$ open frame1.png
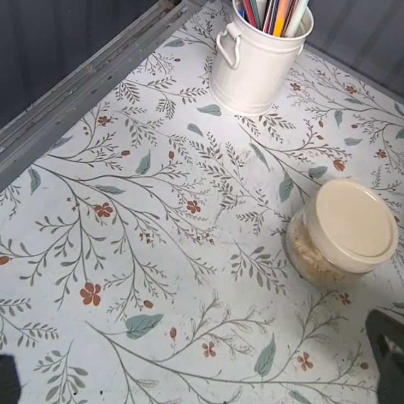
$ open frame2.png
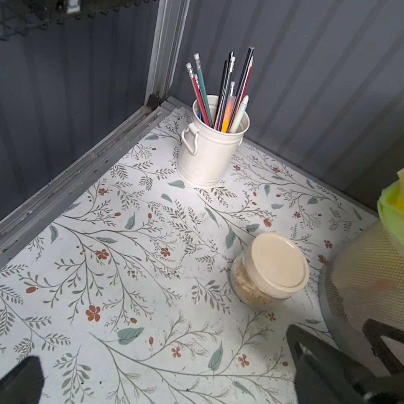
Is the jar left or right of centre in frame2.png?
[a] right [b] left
[a]
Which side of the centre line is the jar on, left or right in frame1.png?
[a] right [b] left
[a]
